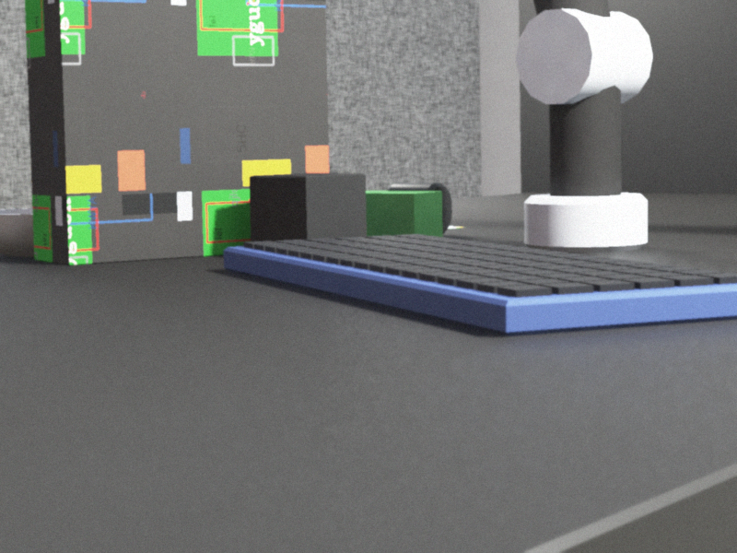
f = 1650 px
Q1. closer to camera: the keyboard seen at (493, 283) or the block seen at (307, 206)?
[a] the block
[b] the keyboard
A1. [b] the keyboard

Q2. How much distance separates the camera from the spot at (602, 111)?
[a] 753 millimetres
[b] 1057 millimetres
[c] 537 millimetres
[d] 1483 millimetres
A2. [b] 1057 millimetres

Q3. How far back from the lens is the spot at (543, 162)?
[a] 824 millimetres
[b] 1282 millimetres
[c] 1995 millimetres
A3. [c] 1995 millimetres

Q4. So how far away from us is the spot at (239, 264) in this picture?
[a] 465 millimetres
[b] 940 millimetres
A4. [b] 940 millimetres

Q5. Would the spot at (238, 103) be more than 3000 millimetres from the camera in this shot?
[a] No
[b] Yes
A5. [a] No

